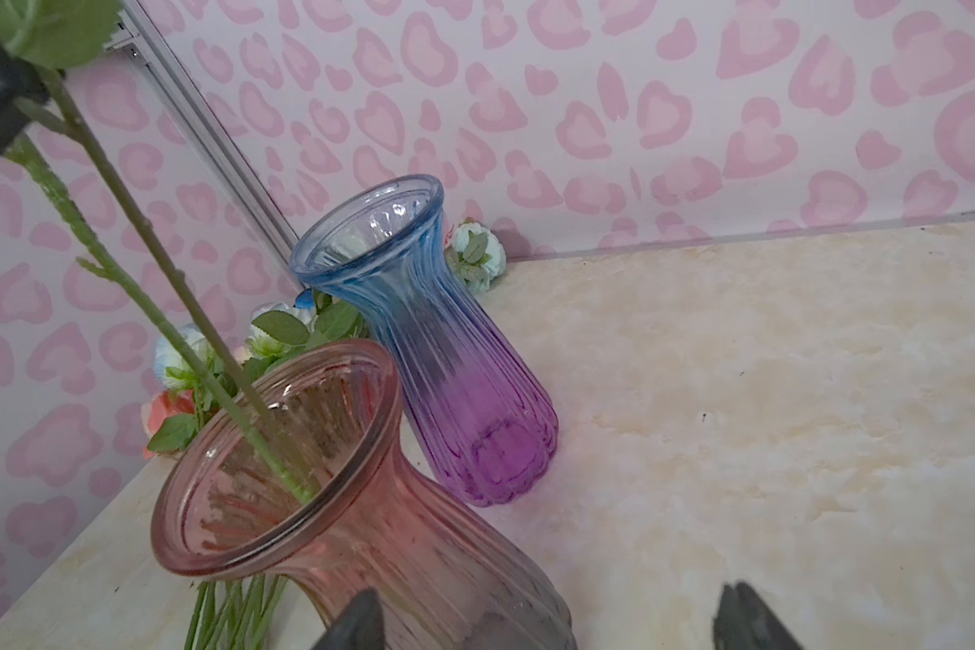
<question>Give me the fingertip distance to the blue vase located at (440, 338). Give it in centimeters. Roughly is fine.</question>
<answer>27</answer>
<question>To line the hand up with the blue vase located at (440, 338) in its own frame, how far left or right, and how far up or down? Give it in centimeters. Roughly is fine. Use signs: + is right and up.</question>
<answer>-7, -9</answer>
